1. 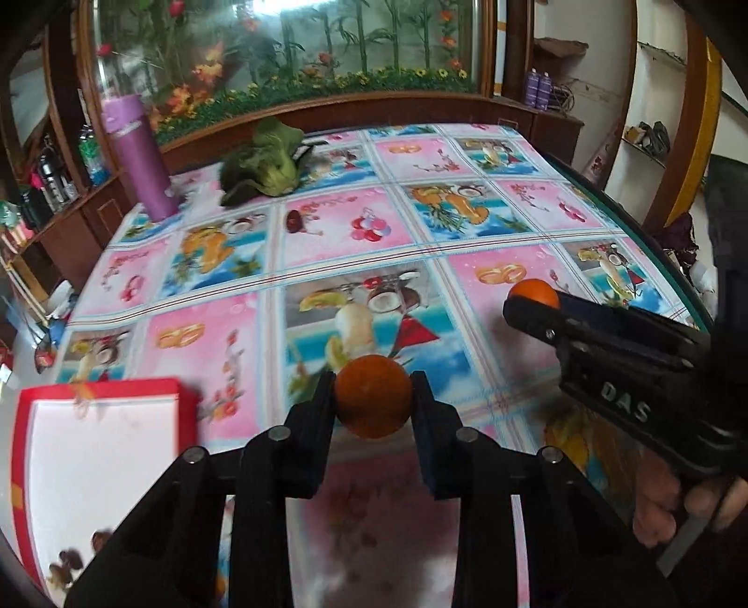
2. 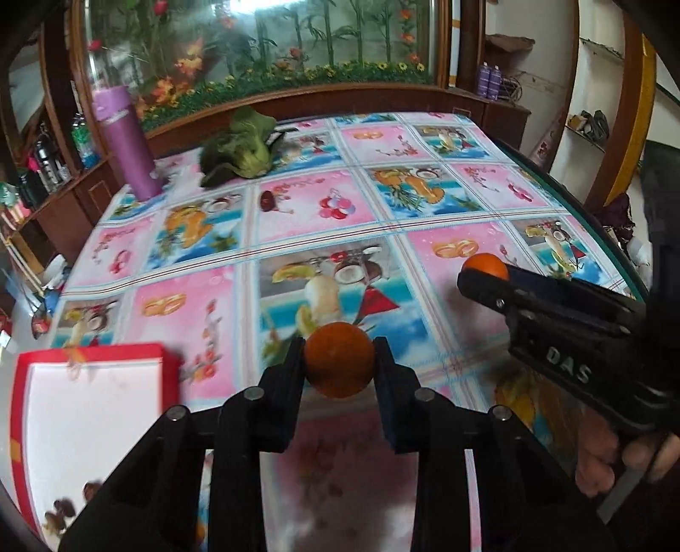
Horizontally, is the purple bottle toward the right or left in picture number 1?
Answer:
left
